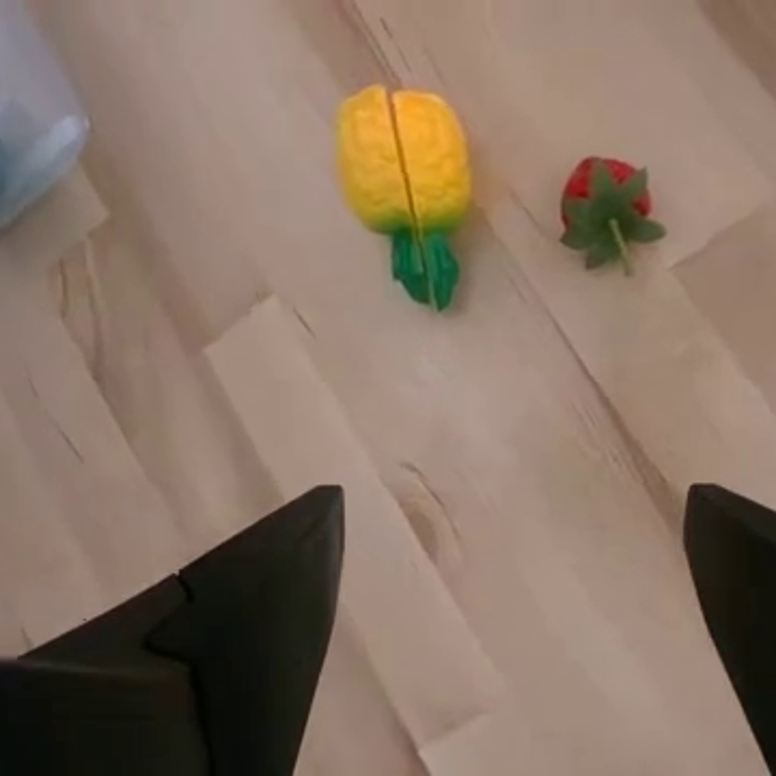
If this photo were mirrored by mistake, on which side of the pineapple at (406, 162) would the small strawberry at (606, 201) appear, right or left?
Left.
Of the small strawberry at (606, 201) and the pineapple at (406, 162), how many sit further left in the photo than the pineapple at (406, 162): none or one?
None.
